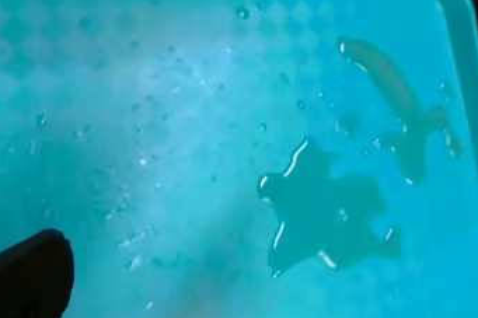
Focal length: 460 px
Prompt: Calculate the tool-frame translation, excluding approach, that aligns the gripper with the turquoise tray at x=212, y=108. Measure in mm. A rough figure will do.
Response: left 43 mm; down 48 mm

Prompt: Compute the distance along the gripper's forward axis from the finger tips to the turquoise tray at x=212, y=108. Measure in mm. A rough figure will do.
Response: 155 mm

